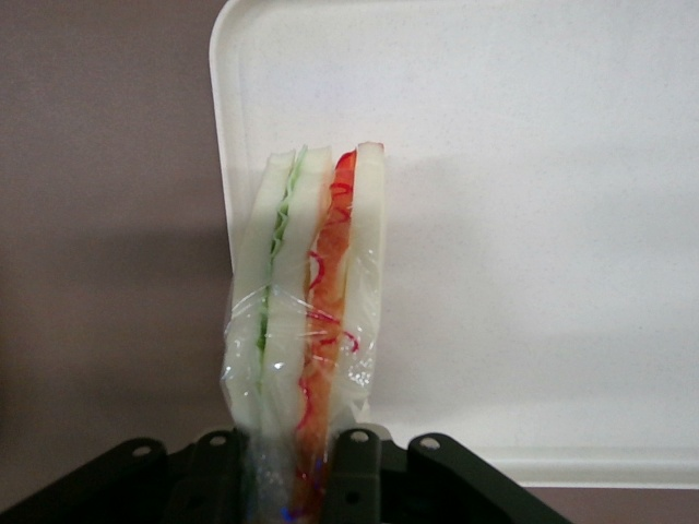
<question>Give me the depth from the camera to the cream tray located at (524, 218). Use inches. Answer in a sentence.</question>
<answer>In this image, the depth of the cream tray located at (524, 218) is roughly 8.4 in.</answer>
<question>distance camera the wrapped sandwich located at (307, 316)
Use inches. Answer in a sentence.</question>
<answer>From the viewpoint of this photo, the wrapped sandwich located at (307, 316) is 5.2 in away.</answer>
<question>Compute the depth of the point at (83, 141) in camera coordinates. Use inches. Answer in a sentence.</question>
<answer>In this image, the depth of the point at (83, 141) is roughly 8.7 in.</answer>
